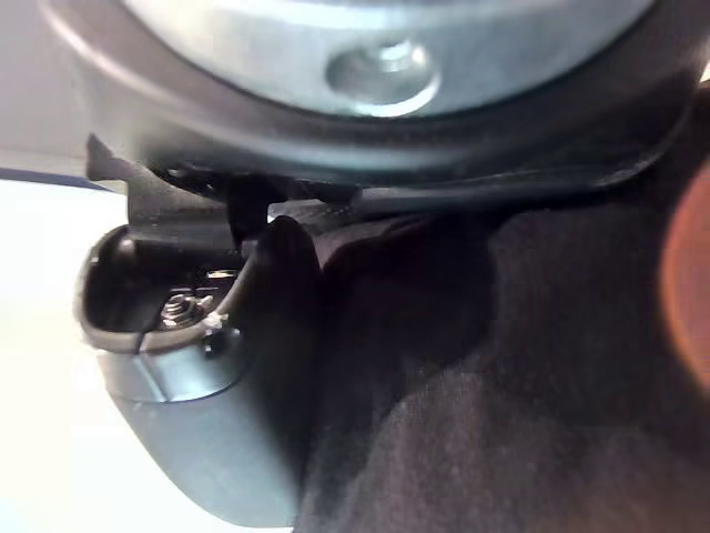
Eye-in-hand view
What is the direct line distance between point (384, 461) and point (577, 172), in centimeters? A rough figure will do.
approx. 8 cm
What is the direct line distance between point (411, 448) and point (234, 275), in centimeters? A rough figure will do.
approx. 5 cm
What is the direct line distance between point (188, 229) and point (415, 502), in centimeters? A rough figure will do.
approx. 7 cm
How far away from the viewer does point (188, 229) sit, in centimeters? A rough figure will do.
approx. 7 cm
